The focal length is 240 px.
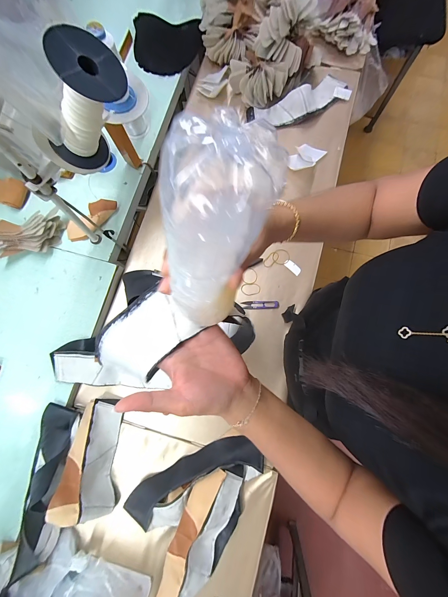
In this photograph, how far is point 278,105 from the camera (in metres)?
0.753

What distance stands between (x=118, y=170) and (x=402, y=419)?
0.842 m

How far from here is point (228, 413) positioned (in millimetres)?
245

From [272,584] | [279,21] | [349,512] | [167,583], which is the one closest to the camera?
[349,512]

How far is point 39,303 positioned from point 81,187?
360 mm

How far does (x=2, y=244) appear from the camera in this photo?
0.628 meters

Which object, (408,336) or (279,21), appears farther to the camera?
(279,21)

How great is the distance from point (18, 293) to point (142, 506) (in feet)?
2.006

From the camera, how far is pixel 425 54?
154.1 centimetres

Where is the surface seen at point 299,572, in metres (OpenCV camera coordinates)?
(0.284, 1.025, 0.901)

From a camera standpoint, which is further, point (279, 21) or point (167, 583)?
point (279, 21)

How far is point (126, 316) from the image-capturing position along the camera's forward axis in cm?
27.5

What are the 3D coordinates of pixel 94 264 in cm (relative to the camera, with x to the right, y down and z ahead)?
(-35.4, -9.2, 66.0)

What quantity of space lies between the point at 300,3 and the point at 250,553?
1365 millimetres

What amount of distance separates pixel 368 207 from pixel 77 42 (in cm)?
44.3

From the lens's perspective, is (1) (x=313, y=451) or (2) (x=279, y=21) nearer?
(1) (x=313, y=451)

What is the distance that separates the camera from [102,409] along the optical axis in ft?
1.892

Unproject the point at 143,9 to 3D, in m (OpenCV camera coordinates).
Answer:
(-0.276, -0.989, 0.824)

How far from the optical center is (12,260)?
65.5 centimetres

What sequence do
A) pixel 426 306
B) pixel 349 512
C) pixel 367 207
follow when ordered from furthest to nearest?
pixel 367 207 > pixel 349 512 > pixel 426 306

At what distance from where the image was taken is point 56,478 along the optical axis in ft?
1.844

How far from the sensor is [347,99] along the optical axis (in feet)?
2.507

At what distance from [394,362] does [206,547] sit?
60.7 cm
